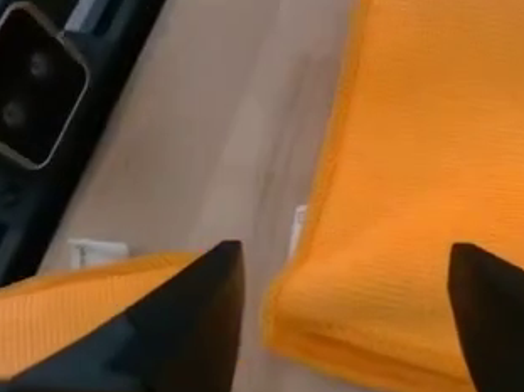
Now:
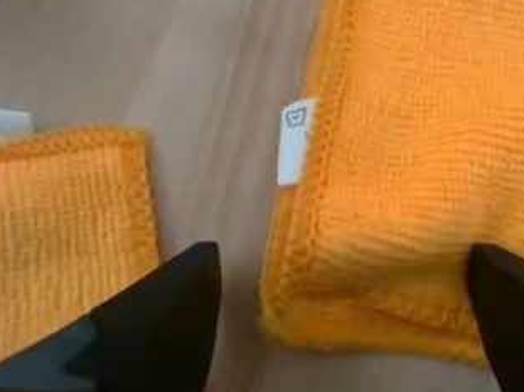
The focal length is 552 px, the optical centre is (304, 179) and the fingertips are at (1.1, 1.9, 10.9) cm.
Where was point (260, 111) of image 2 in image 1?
[275, 240]
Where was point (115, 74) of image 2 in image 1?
[179, 215]
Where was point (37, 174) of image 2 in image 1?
[131, 284]
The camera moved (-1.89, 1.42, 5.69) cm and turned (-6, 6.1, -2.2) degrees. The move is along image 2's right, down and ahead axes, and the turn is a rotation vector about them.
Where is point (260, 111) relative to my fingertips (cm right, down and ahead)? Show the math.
Match in image 1: (275, 240)
Lens distortion: small
With the camera's turn undone = (275, 240) rotated by (6, -6.1, 2.2) degrees = (215, 180)
Disparity in y = 180 − 111 = 69 px
Pixels from centre = 180 − 179 = 1 px
Depth = (focal length × move down − pixels from centre × move ahead) ÷ disparity = (552 × 1.42 − 1 × 5.69) ÷ 69 = (783.84 − 5.69) ÷ 69 = 778.15 ÷ 69 = 11.3 cm
Right of the camera = (x − centre x) × depth ÷ focal length = (260 − 304) × 11.3 ÷ 552 = -0.9 cm
Down from the camera = (y − centre y) × depth ÷ focal length = (111 − 179) × 11.3 ÷ 552 = -1.4 cm
Offset = (right, down, depth) − fingertips = (-0.9, -1.4, 11.3) − (1.1, 1.9, 10.9) = (-2.0, -3.3, 0.4) cm
Between the fingers? no
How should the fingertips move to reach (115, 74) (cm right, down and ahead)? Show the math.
Match in image 1: (179, 215)
Lens distortion: small
With the camera's turn undone = (179, 215) rotated by (6, -6.1, 2.2) degrees = (115, 151)
Disparity in y = 151 − 74 = 77 px
Pixels from centre = 151 − 179 = -28 px
Depth = (focal length × move down − pixels from centre × move ahead) ÷ disparity = (552 × 1.42 − (-28) × 5.69) ÷ 77 = (783.84 − (-159.32)) ÷ 77 = 943.16 ÷ 77 = 12.2 cm
Right of the camera = (x − centre x) × depth ÷ focal length = (115 − 304) × 12.2 ÷ 552 = -4.2 cm
Down from the camera = (y − centre y) × depth ÷ focal length = (74 − 179) × 12.2 ÷ 552 = -2.3 cm
Offset = (right, down, depth) − fingertips = (-4.2, -2.3, 12.2) − (1.1, 1.9, 10.9) = (-5.3, -4.2, 1.3) cm
Between the fingers? no
